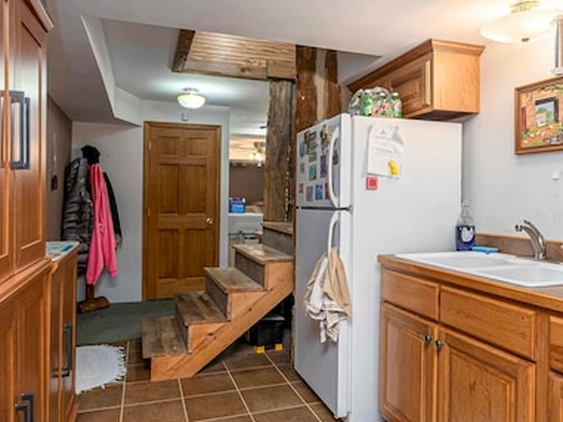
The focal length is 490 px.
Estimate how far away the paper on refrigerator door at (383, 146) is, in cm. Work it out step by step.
Edges: (385, 122), (385, 176)
Actual size: about 27.7 cm
Size in pixels = 176 - 122 = 54 px
Distance = focal length * actual size / size in pixels = 490 * 27.7 / 54 = 251.4 cm
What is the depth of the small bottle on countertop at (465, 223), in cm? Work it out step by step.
Edges: (465, 202), (465, 250)
Actual size: about 26.3 cm
Size in pixels = 250 - 202 = 48 px
Distance = focal length * actual size / size in pixels = 490 * 26.3 / 48 = 268.5 cm
